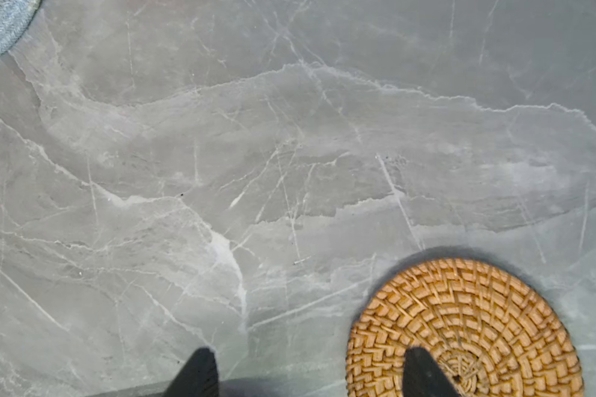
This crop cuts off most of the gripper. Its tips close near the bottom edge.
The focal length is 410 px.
Query: Is the rattan coaster at pixel (x=495, y=350) still farther away than 5.1 inches along the line the tool tip is pointing?
(A) No
(B) Yes
Result: (A)
Query: left or right for the rattan coaster at pixel (x=495, y=350)
(A) left
(B) right
Result: (B)
